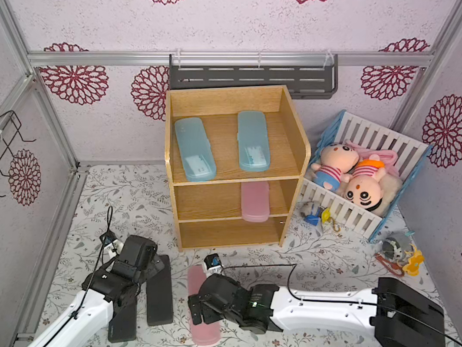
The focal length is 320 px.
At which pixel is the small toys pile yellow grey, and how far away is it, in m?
(397, 260), 0.964 m
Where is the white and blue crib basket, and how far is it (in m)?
(358, 167), 1.046 m
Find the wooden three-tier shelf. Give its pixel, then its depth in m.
(209, 215), 0.877 m
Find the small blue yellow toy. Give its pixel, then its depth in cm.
(322, 215), 104.0 cm
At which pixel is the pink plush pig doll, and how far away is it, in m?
(337, 160), 1.050 m
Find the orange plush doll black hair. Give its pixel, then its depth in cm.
(368, 186), 98.5 cm
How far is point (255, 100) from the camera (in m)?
0.881
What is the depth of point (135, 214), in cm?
109.7
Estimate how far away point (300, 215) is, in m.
1.068
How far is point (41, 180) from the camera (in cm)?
106.6
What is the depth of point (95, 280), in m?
0.587
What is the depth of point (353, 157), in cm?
104.5
